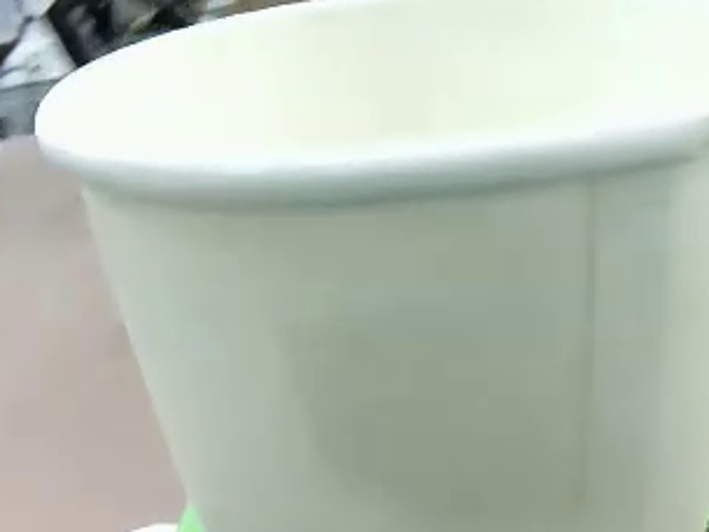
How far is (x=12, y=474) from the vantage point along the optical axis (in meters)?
0.368

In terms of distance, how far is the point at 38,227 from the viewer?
0.679 meters

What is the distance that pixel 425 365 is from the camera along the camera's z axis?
69 mm

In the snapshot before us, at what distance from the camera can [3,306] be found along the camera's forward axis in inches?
21.28

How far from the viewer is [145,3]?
616mm

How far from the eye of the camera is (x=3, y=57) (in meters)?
2.486

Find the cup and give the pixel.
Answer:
(437,327)
